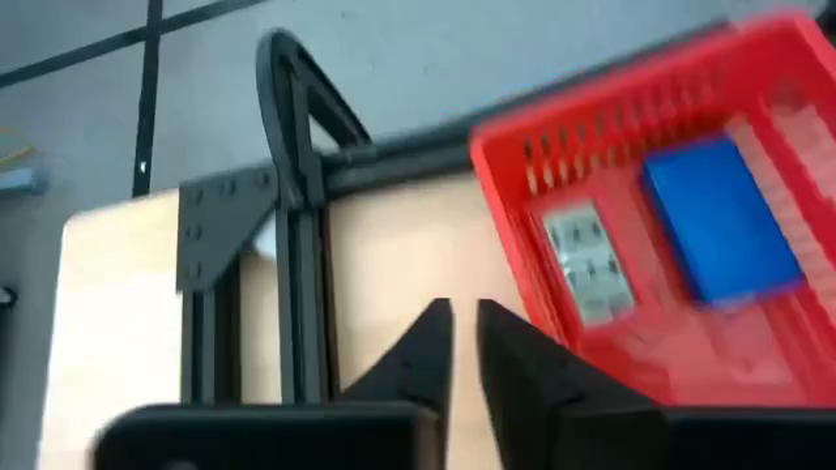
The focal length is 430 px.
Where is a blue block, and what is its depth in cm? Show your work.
Position in the image: (719, 217)
Opposite edges: (686, 146), (752, 296)
Size in the image = √((752 - 686)² + (296 - 146)²) = 164 px
Real size ≈ 6.2 cm
Depth = focal length × real size / size in the image = 430 × 6.2 / 164 = 16.3 cm
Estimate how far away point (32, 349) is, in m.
1.325
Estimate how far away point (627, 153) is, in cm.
17.6
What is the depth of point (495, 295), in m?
0.193
